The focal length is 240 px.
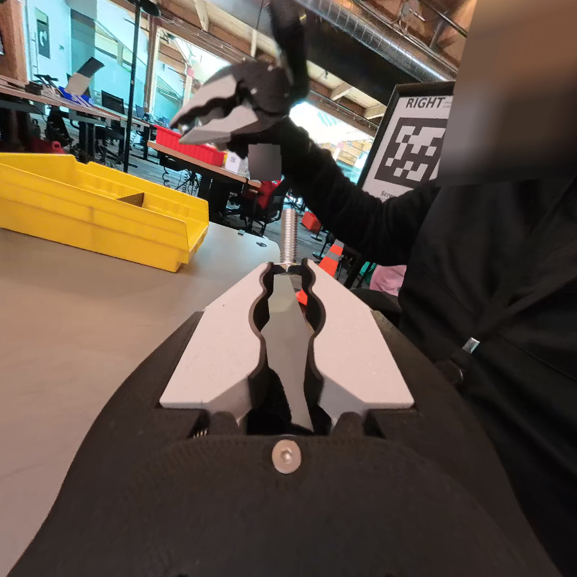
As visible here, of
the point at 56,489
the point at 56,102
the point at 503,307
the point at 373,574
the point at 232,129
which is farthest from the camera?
the point at 56,102

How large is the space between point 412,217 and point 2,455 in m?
0.554

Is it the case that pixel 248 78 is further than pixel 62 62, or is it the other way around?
pixel 62 62

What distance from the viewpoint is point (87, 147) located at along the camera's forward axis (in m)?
3.357

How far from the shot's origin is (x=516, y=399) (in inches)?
8.84

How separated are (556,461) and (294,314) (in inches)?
13.90

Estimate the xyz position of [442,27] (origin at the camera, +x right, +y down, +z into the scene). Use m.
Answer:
(2.034, -3.454, 3.204)

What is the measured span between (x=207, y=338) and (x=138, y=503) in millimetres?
45

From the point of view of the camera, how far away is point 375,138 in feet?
2.203

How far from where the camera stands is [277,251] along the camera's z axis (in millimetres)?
778

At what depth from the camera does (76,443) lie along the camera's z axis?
0.610 ft

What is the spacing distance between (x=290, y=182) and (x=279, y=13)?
0.721 ft

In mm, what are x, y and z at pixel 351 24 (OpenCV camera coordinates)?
(774, -3225, 2961)

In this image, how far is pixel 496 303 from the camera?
0.254 metres

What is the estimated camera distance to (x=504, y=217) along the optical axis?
0.277 m

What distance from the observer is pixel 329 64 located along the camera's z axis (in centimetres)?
359.2

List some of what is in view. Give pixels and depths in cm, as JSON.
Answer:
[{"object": "framed marker sign", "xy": [409, 140], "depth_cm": 60.5}, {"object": "grey table", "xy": [78, 312], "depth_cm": 29.2}, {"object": "yellow plastic bin", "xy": [103, 215], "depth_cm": 37.6}, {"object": "silver bolt", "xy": [288, 235], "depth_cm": 13.2}]

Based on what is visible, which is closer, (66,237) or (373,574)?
(373,574)
